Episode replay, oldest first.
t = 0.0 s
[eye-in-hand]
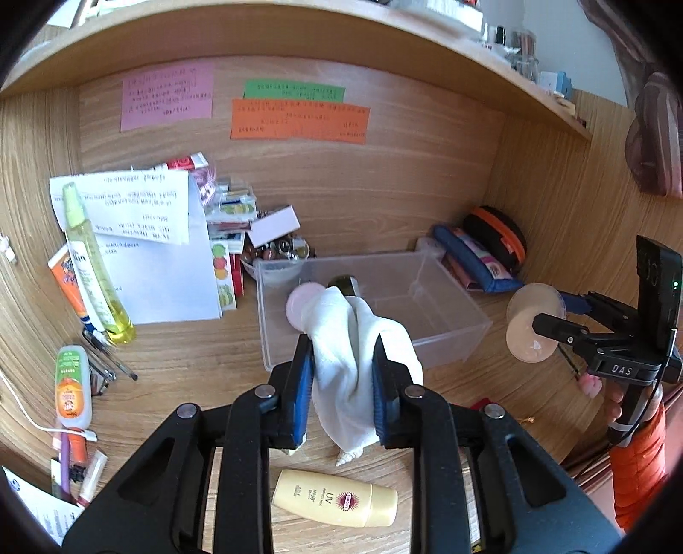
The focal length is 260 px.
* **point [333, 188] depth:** 0.416 m
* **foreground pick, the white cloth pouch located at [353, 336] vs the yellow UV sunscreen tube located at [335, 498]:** the white cloth pouch
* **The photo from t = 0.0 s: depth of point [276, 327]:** 0.329 m
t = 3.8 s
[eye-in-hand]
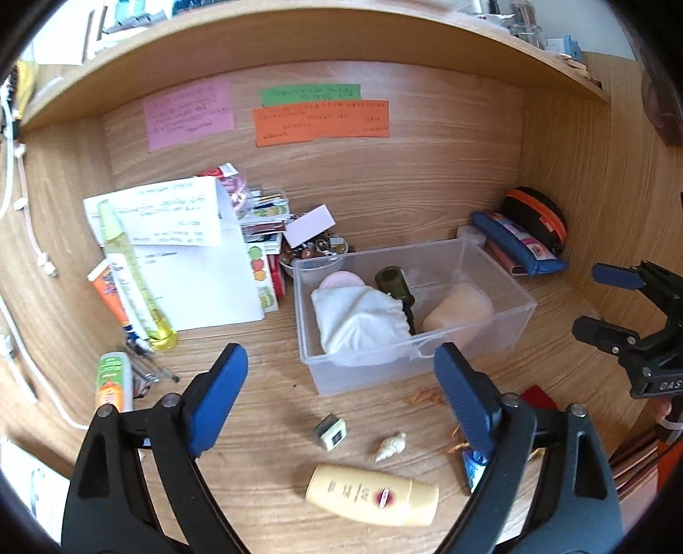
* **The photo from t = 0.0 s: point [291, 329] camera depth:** 0.328 m
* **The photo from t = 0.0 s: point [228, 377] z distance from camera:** 0.261 m
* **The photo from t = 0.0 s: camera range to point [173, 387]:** 0.232 m
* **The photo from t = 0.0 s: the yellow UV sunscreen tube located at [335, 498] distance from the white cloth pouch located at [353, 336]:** 0.154 m
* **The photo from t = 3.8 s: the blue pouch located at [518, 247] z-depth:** 0.373 m
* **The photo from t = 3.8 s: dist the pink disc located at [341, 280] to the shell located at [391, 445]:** 0.191 m
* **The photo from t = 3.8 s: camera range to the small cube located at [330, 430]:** 0.190 m
